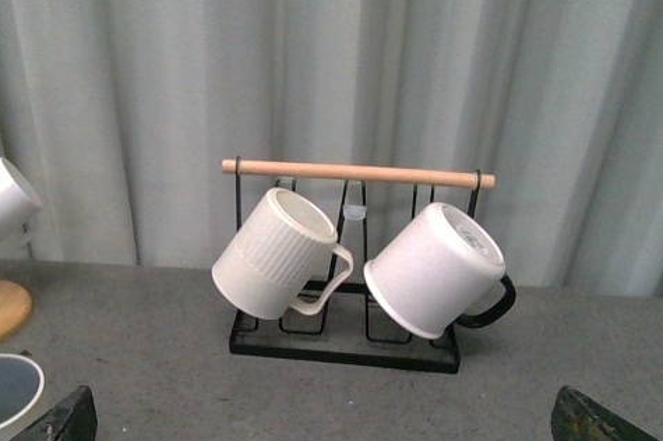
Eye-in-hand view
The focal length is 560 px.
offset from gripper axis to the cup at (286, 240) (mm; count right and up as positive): (7, -140)
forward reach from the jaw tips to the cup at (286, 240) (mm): 346
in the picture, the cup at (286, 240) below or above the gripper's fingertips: above
